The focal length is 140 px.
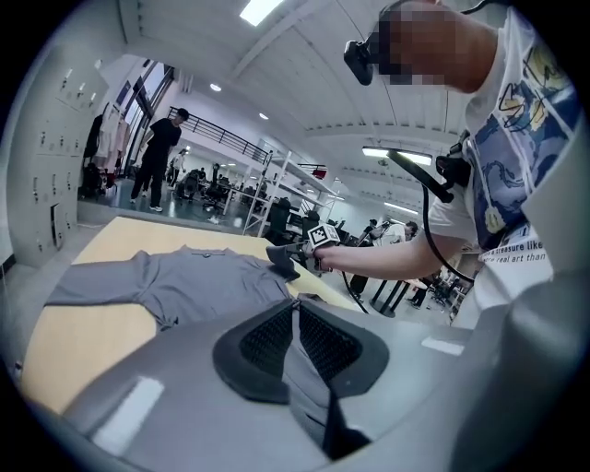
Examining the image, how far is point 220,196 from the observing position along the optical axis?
3420 millimetres

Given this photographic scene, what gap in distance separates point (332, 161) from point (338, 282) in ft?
10.957

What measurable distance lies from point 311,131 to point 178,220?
10.496ft

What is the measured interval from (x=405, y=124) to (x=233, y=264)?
8.886ft

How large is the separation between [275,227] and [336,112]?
2.262 metres

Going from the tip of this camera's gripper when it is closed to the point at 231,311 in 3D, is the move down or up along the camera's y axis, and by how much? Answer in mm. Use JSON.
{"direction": "down", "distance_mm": 151}

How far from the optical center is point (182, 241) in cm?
55.7

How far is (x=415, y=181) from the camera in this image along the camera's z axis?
2701 millimetres

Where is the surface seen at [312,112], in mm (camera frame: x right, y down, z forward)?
(358, -2267, 2073)

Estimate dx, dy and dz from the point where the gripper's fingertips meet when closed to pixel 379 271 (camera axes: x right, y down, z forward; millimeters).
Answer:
(224, 47, 226)

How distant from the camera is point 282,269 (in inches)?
26.45

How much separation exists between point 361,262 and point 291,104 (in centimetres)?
299.2

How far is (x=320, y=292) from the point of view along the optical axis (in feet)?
2.004

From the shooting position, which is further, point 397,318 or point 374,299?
point 374,299

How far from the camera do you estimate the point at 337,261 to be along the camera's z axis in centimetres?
40.8

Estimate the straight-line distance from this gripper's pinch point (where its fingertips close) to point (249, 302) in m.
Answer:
0.339

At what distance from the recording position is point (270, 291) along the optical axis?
47.2 centimetres

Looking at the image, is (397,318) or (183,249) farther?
(397,318)

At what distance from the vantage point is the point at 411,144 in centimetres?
165.9

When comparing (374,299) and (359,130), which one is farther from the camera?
(374,299)

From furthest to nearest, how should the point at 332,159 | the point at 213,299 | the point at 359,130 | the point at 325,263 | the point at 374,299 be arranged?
the point at 332,159, the point at 374,299, the point at 359,130, the point at 325,263, the point at 213,299

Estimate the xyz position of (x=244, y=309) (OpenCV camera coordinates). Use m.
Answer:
(-0.134, 0.206, 0.344)

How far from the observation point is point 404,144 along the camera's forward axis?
5.780ft

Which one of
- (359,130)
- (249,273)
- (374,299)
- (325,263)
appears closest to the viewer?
(325,263)

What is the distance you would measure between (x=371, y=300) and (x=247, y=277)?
8.880ft

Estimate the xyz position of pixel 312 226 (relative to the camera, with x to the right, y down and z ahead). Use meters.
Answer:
(0.370, -0.155, 2.639)

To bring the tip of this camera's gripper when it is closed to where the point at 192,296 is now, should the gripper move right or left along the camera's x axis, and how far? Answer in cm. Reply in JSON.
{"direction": "left", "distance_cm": 27.5}
